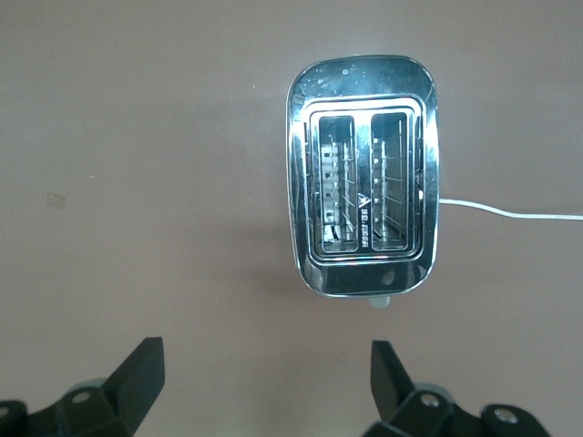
Operator: Must the jaws be moved left so they line up with the toaster @ (363, 213)?
Robot: No
Operator: How far to go forward till I'm level with the toaster @ (363, 213)? Measure in mm.
Robot: About 204mm
